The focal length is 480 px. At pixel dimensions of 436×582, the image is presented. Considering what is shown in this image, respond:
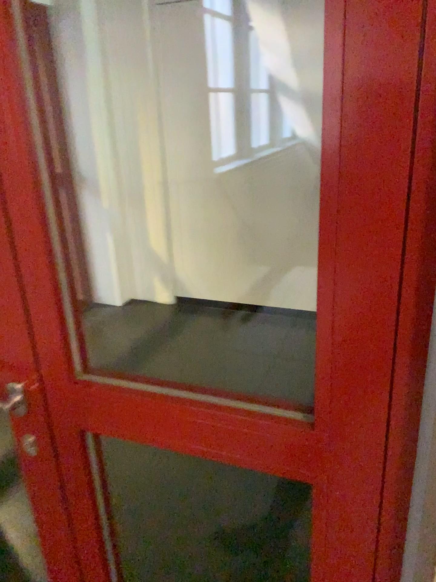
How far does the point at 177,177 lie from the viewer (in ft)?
11.8

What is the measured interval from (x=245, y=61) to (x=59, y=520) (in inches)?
115

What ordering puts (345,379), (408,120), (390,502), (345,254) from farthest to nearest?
(390,502) → (345,379) → (345,254) → (408,120)

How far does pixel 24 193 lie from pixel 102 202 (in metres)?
3.13

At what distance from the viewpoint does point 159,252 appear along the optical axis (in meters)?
3.86

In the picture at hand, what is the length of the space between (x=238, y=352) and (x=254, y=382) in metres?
0.39

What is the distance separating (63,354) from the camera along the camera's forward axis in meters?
0.79

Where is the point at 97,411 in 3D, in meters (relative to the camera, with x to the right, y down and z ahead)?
(-0.20, 0.21, 0.80)

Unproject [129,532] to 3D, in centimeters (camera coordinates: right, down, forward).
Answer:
(-33, 94, 183)

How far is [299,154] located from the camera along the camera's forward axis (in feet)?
10.5

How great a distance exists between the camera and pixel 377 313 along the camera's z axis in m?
0.56

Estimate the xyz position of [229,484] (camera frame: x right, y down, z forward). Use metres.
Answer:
(0.05, 0.85, 2.06)

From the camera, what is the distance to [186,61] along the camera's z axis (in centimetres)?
327

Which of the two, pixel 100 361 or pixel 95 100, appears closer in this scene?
pixel 100 361

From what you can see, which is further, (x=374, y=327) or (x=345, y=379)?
(x=345, y=379)

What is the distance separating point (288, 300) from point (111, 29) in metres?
2.25

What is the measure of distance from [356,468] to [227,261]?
3.06 m

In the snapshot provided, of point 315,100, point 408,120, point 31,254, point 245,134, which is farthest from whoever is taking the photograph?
point 245,134

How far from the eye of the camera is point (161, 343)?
3.31 meters

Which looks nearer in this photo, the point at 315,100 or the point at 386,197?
the point at 386,197

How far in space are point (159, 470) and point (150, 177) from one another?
224 centimetres

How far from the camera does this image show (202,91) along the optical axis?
3.29 m

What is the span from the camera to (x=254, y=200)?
3430mm
